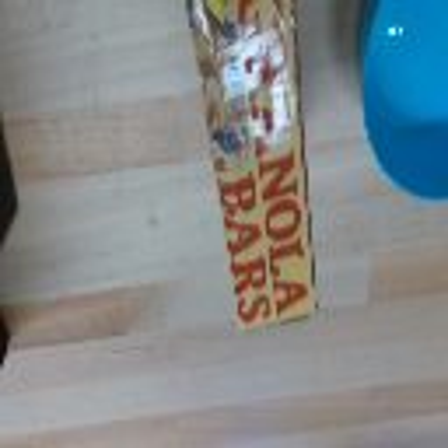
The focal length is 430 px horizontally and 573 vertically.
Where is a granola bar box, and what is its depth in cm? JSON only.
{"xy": [264, 159], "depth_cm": 16.4}
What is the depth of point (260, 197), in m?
0.17
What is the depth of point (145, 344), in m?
0.37
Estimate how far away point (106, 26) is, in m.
0.27
